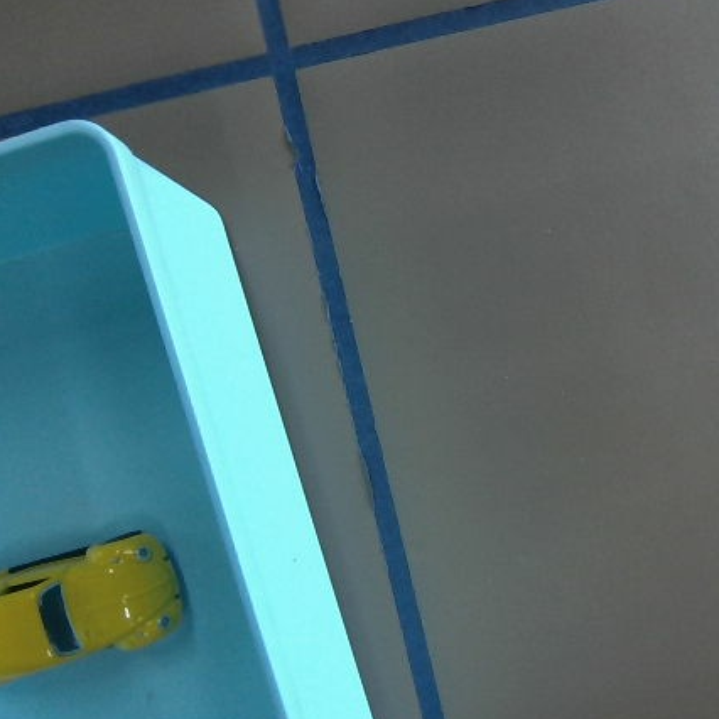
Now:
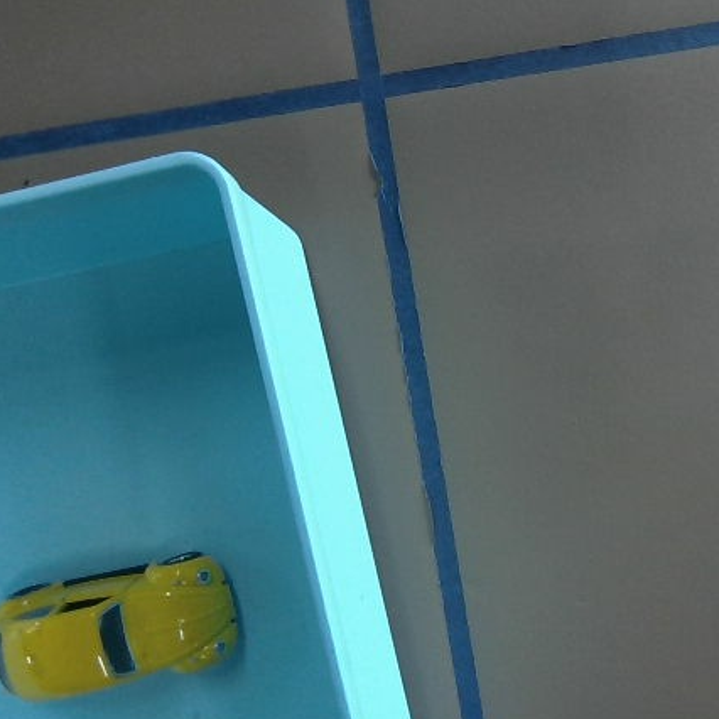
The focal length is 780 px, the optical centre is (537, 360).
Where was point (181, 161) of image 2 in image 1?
[68, 129]
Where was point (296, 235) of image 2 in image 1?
[214, 210]
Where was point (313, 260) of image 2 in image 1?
[234, 235]
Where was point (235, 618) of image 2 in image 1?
[179, 593]
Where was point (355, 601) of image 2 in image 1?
[284, 562]
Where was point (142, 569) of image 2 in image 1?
[85, 550]
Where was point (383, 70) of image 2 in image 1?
[292, 42]
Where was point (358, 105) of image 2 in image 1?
[269, 79]
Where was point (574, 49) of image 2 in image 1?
[479, 9]
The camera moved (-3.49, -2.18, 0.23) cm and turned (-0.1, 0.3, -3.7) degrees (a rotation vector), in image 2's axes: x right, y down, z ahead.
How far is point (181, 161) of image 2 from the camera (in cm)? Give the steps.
In image 1: (68, 129)
Lens distortion: small
With the camera's turn undone = (68, 129) rotated by (0.1, -0.3, 3.7) degrees = (78, 97)
Parallax in x = 78 - 181 = -103 px
Pixels from centre = 78 - 537 = -459 px
Depth = (focal length * move right - pixels from centre * move ahead) / parallax = (780 * (-3.49) - (-459) * 0.23) / (-103) = (-2722.2 - (-105.57)) / (-103) = -2616.63 / (-103) = 25.4 cm
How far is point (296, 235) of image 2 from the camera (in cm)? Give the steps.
In image 1: (214, 210)
Lens distortion: small
With the camera's turn undone = (214, 210) rotated by (0.1, -0.3, 3.7) degrees = (220, 188)
Parallax in x = 220 - 296 = -76 px
Pixels from centre = 220 - 537 = -317 px
Depth = (focal length * move right - pixels from centre * move ahead) / parallax = (780 * (-3.49) - (-317) * 0.23) / (-76) = (-2722.2 - (-72.91)) / (-76) = -2649.29 / (-76) = 34.9 cm
